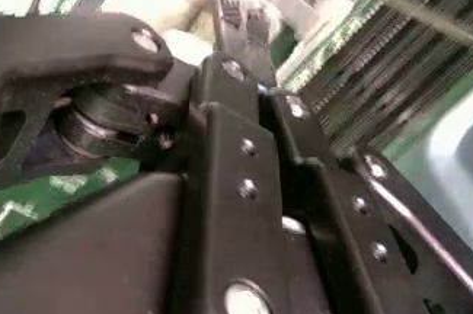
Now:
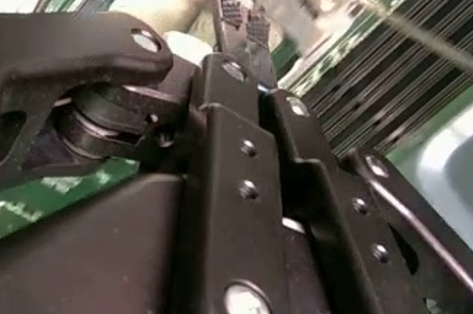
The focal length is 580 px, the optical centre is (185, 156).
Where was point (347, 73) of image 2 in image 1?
[350, 57]
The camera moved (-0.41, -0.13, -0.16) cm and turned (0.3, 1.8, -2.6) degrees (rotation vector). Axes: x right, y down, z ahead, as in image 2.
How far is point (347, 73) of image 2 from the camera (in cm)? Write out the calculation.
In image 1: (350, 57)
Lens distortion: small
Corrected for the turn = (350, 57) rotated by (-0.3, -1.8, 2.6) degrees = (335, 68)
Disparity in x = 335 - 347 = -12 px
Pixels from centre = 335 - 185 = 150 px
Depth = (focal length · move right - pixels from centre · move ahead) / disparity = (580 · (-0.41) - 150 · (-0.16)) / (-12) = (-237.8 - (-24)) / (-12) = -213.8 / (-12) = 17.8 cm
